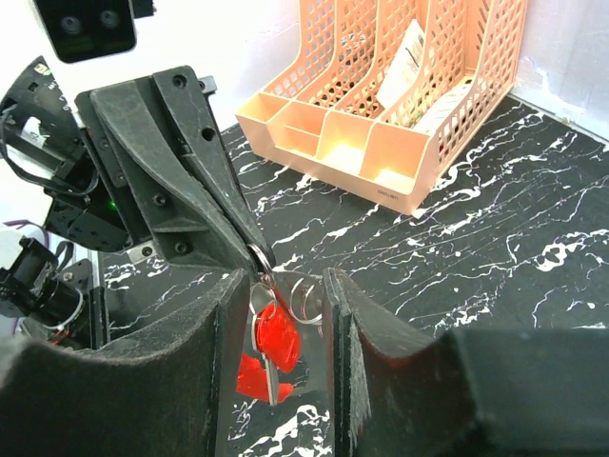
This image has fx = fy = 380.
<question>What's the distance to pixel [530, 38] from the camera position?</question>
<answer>541 millimetres</answer>
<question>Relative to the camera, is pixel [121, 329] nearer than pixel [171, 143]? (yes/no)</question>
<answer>no</answer>
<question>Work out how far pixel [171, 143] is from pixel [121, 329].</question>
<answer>411 millimetres</answer>
